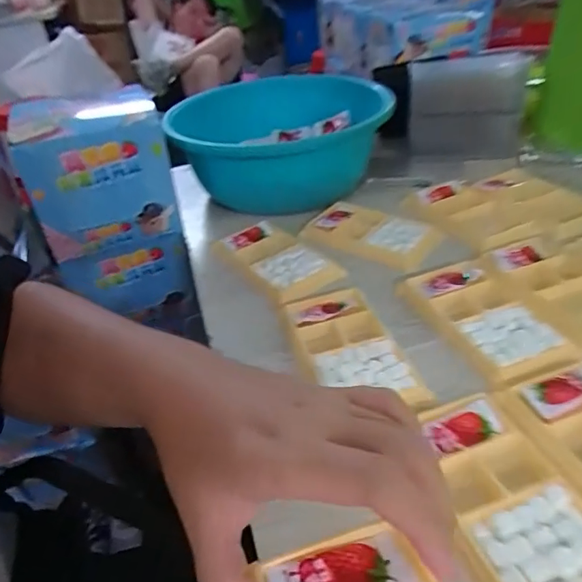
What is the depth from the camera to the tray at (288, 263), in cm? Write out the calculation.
Edges: (214, 246), (346, 275)
True span across the line of sight ≈ 13.6 cm
Span in the image = √((346 - 214)² + (275 - 246)²) = 135 px
Focal length ≈ 480 px
Depth = focal length × true span / span in the image = 480 × 13.6 / 135 = 48.4 cm
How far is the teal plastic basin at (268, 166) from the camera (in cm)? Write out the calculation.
Edges: (162, 130), (395, 102)
True span across the line of sight ≈ 28.9 cm
Span in the image = √((395 - 162)² + (130 - 102)²) = 235 px
Depth = focal length × true span / span in the image = 480 × 28.9 / 235 = 59.0 cm
